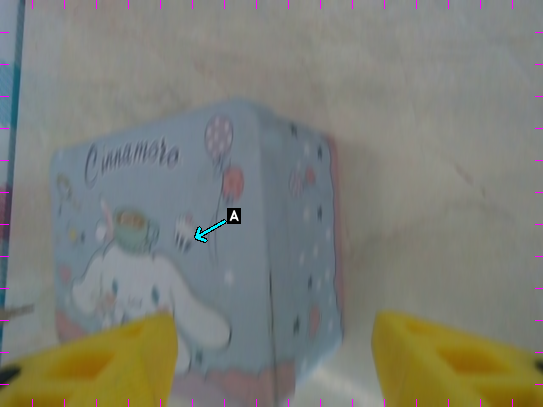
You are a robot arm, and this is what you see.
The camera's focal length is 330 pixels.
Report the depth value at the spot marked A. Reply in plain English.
I'd say 14.2cm.

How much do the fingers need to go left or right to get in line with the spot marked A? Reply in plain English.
Estimate: 3.2cm to the left.

